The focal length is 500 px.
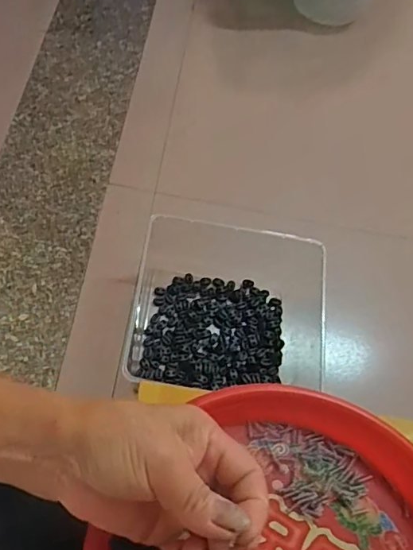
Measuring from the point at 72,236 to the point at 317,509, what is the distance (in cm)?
78.8

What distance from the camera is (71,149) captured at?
1.112 meters

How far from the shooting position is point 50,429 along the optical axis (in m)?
0.239

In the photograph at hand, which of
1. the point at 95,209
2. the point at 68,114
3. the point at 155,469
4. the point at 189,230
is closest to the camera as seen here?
the point at 155,469

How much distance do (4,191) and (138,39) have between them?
0.622 m

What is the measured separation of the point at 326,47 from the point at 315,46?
3.2 centimetres

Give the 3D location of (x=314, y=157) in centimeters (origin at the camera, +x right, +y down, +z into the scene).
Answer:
(32.7, -36.8, 173.1)

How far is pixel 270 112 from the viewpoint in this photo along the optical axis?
167.0cm

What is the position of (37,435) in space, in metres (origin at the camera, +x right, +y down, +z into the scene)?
(-0.088, 0.083, 0.241)

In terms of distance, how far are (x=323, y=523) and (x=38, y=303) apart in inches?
27.95

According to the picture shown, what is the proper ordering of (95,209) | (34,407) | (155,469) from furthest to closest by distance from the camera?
(95,209), (34,407), (155,469)

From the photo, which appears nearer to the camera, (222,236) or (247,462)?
(247,462)

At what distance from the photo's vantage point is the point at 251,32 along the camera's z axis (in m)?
1.533

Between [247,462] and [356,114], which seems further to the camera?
[356,114]

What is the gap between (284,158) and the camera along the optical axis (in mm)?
1735

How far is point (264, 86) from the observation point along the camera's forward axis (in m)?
1.630

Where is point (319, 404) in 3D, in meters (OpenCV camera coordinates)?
(0.072, 0.088, 0.345)

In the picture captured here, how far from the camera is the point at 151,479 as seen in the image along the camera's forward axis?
0.221 m

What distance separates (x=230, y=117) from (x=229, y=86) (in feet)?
0.306

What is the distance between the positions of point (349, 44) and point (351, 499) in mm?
1511

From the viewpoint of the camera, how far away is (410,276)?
1.152 metres

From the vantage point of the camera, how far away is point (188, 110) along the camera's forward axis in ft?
5.356

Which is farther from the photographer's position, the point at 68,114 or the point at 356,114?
the point at 356,114
